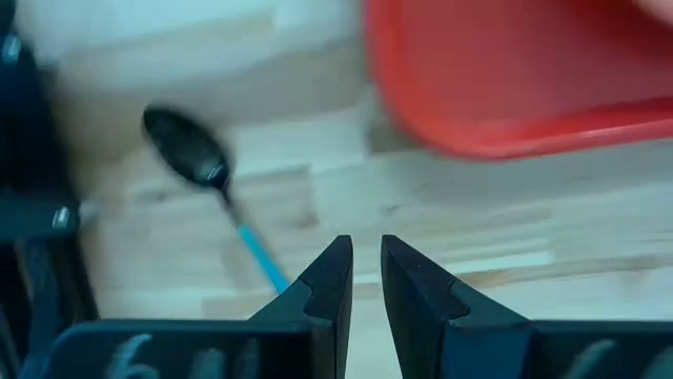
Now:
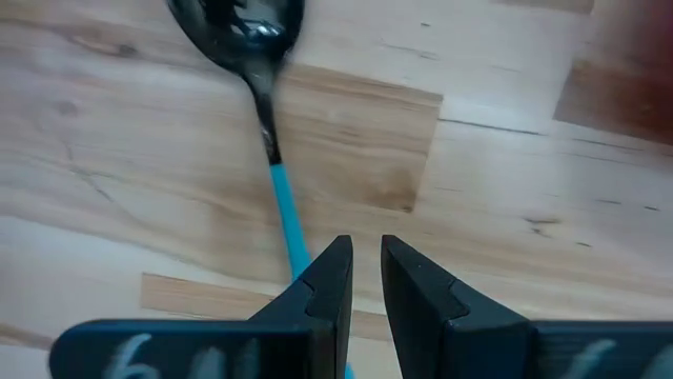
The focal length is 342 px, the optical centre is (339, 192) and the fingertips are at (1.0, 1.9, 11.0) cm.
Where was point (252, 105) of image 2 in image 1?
[220, 203]
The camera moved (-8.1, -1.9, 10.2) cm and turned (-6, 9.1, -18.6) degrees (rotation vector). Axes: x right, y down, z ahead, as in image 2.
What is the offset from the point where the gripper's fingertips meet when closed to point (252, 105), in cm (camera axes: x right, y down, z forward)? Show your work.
Match in image 1: (220, 203)
Lens distortion: small
With the camera's turn undone = (220, 203) rotated by (6, -9.1, 18.6) degrees = (164, 116)
Disparity in x = 164 - 252 = -88 px
Pixels from centre = 164 - 339 = -175 px
Depth = (focal length · move right - pixels from centre · move ahead) / disparity = (342 · (-8.1) - (-175) · 10.2) / (-88) = (-2770.2 - (-1785)) / (-88) = -985.2 / (-88) = 11.2 cm
Right of the camera = (x - centre x) · depth / focal length = (252 - 339) · 11.2 / 342 = -2.8 cm
Down from the camera = (y - centre y) · depth / focal length = (105 - 192) · 11.2 / 342 = -2.8 cm
From the fingertips = (right, down, depth) - fingertips = (-2.8, -2.8, 11.2) - (1.0, 1.9, 11.0) = (-3.8, -4.7, 0.2) cm
If I closed now, would that point be between the fingertips? no
